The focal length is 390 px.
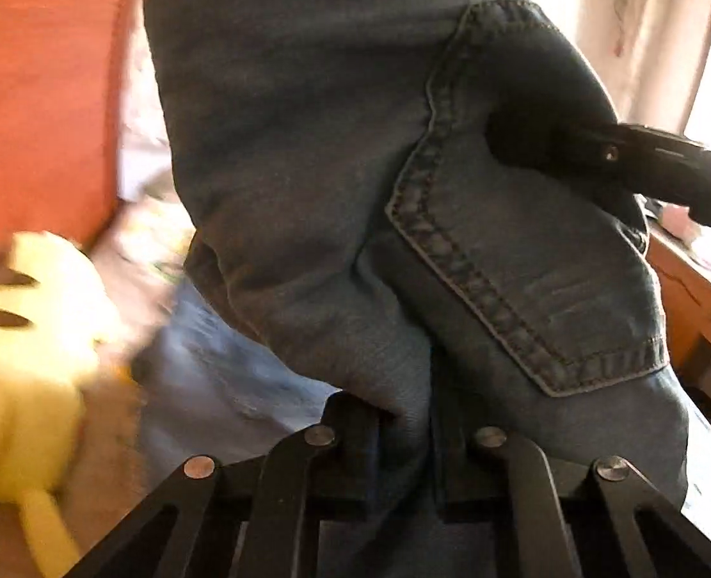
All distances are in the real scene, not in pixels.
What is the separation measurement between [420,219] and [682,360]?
1.717m

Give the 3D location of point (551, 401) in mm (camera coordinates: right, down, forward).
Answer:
(49, 30, 89)

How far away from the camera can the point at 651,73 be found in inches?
61.45

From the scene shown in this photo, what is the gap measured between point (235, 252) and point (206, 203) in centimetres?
1.6

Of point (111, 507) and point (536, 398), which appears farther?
point (111, 507)

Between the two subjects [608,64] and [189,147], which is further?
[608,64]

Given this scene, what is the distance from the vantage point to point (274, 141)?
0.089 metres

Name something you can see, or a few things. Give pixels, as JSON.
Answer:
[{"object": "yellow plush toy", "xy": [7, 346]}]

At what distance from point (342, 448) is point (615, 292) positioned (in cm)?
8.1

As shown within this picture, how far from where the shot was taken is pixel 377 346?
90 millimetres

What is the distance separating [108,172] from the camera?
0.995m

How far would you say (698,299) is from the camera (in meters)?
1.118

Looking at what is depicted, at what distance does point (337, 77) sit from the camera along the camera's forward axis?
3.37 inches

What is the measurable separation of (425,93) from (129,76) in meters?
2.241

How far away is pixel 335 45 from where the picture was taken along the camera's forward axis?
0.267 feet

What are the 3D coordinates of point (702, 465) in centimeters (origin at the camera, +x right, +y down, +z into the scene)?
(41.9, 23.6, 31.1)

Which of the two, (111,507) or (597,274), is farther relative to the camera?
(111,507)

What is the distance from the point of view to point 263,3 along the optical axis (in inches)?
2.99
